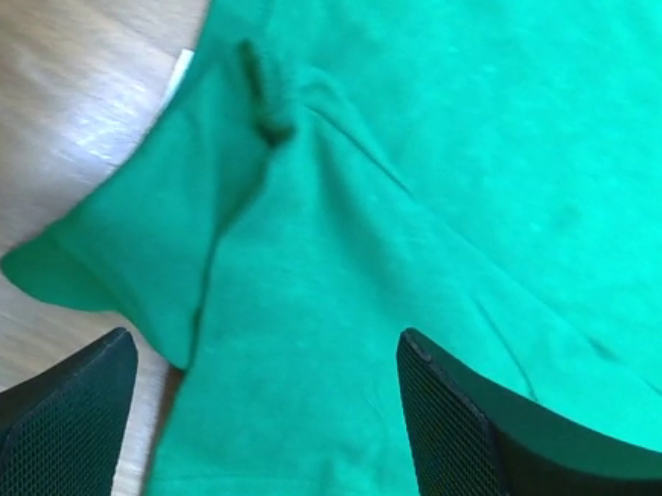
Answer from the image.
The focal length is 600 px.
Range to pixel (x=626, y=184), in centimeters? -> Pixel (x=626, y=184) sits about 28.7 cm away.
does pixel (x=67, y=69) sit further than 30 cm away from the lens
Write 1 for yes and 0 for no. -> 0
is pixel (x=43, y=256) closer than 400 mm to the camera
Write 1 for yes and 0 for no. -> 1
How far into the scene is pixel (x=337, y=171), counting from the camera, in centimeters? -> Approximately 22.7 cm.
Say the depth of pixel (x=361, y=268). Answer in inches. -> That's 9.2 in.
